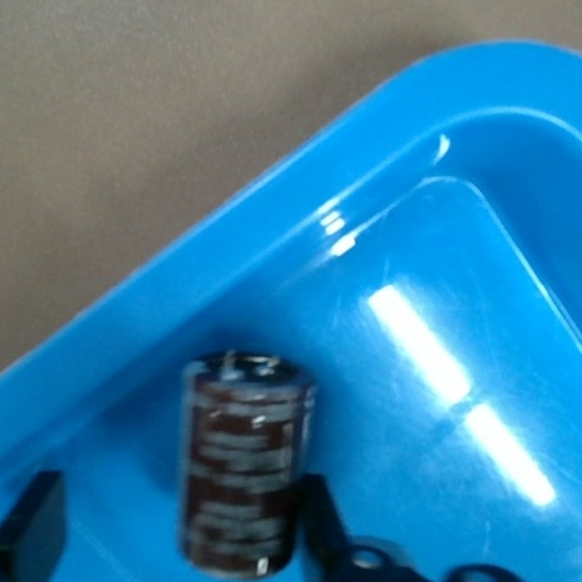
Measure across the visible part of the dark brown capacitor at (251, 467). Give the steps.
Physical size ≈ 2.5 cm
Opposite edges: (181, 459), (295, 472)
Apparent size = √((295 − 181)² + (472 − 459)²) = 115 px
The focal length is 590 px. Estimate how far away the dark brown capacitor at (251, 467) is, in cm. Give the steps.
Depth = focal length × physical size ÷ apparent size = 590 × 2.5 ÷ 115 = 12.8 cm
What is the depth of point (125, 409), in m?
0.15
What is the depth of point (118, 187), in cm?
14.6
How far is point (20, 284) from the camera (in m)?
0.15
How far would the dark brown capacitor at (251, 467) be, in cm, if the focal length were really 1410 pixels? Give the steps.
Depth = focal length × physical size ÷ apparent size = 1410 × 2.5 ÷ 115 = 30.7 cm
